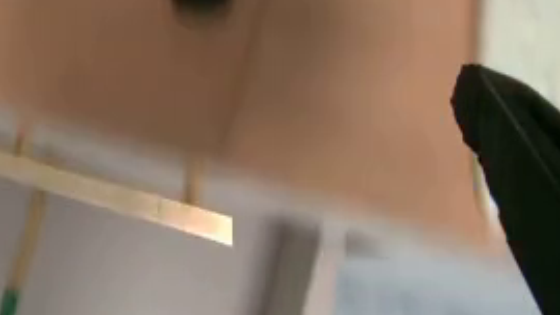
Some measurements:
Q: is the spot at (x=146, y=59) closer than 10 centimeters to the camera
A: nope
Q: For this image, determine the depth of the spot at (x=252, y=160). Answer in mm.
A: about 237 millimeters
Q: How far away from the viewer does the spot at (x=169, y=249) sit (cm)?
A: about 62.4 centimeters
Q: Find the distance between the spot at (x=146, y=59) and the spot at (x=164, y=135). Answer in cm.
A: about 2.8 centimeters
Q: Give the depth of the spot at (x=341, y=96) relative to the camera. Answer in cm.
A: about 24.9 centimeters
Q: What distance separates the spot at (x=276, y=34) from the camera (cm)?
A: about 24.7 centimeters
